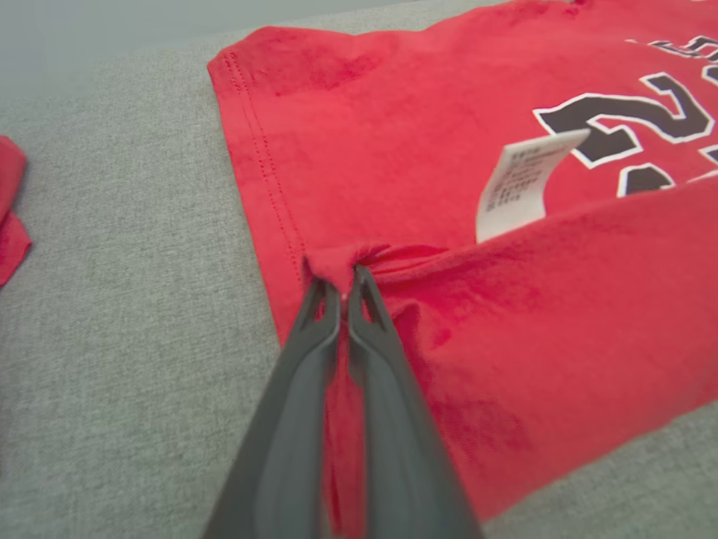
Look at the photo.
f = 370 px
From where this photo was taken, how far away is the garment at column 601, row 314? I need it in centimeters. -> 12.1
Is the camera closer to the surface at column 381, row 340 than to the surface at column 70, row 274? -> yep
What distance is the surface at column 417, row 22 from the camera at? I need it in centimeters. -> 25.2
